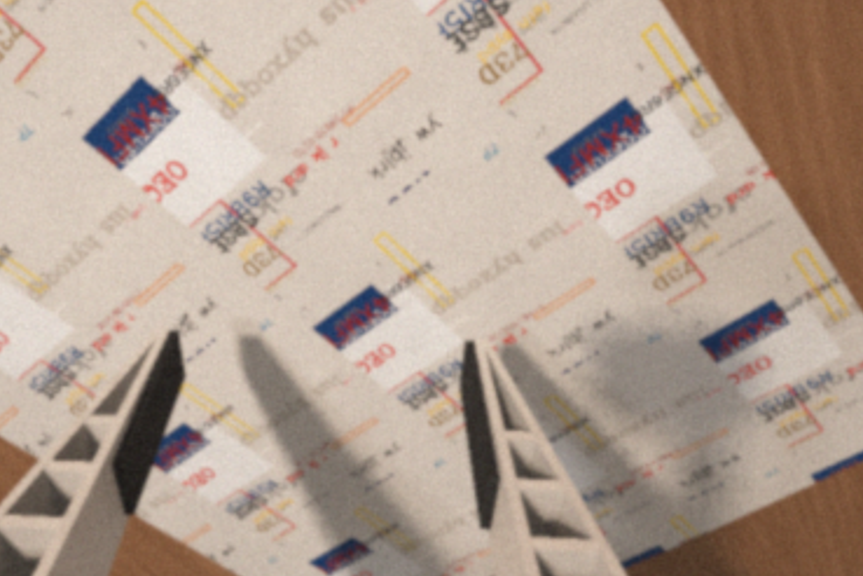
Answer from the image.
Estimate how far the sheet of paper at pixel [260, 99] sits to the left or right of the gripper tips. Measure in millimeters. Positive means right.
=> -14
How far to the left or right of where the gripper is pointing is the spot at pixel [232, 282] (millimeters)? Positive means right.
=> -25
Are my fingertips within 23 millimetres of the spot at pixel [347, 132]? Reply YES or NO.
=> NO
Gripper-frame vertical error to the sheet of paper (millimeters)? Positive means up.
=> 52
